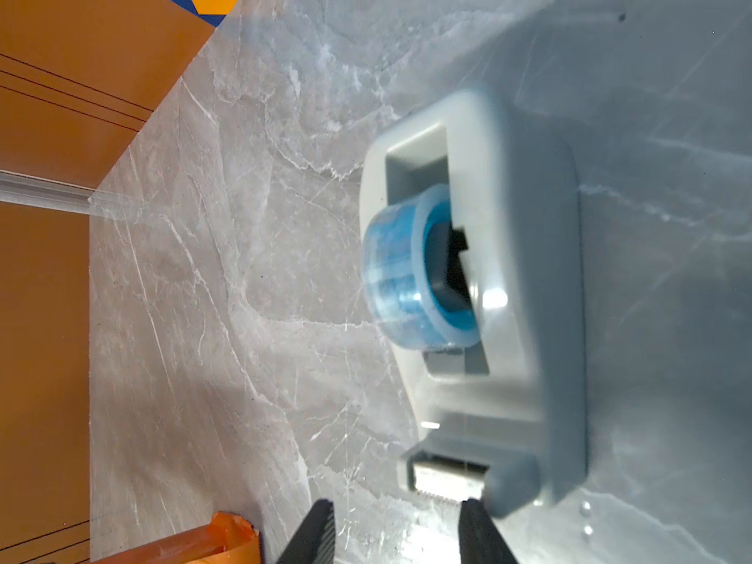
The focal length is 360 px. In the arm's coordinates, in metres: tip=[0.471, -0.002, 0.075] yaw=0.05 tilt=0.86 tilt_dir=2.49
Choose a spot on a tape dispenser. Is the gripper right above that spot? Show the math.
Tape dispenser: at (520, 279)
Where the gripper would land: (430, 493)
Gap right in the picture ≈ 0.029 m
Gap up in the picture ≈ 0.058 m
Picture right, in the arm's axes = (cos(yaw), sin(yaw)) = (cos(0.05), sin(0.05)) = (0.999, 0.050)
Picture up, in the arm's axes = (-sin(yaw), cos(yaw)) = (-0.050, 0.999)
Move = gap right * picture right + gap up * picture up = 0.029 * (0.999, 0.050) + 0.058 * (-0.050, 0.999) = (0.026, 0.059) m
Target = tip + move = (0.471, -0.002) + (0.026, 0.059) = (0.497, 0.057) m
Distance to move = sqrt(0.026^2 + 0.059^2) = 0.064 m
Lined up (within 0.02 m)? 0.064 >= 0.02, so no
